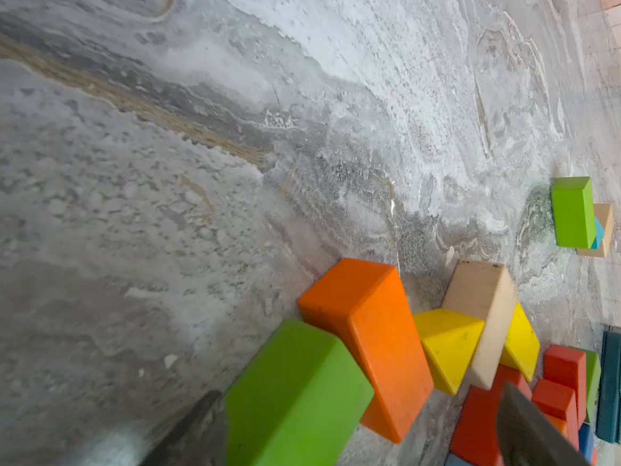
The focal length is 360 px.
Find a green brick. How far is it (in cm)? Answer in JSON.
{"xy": [596, 365], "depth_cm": 37.3}
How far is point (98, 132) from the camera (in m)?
0.091
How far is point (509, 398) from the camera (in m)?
0.087
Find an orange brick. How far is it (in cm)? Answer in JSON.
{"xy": [354, 303], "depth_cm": 12.1}
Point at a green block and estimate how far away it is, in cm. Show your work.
Pixel: (297, 400)
Endpoints: (227, 393), (338, 456)
Apparent size = √((338 - 227)² + (456 - 393)²) = 128 px
Actual size ≈ 3.9 cm
Distance from the camera = focal length · actual size / apparent size = 360 · 3.9 / 128 = 11.0 cm
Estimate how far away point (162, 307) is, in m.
0.102
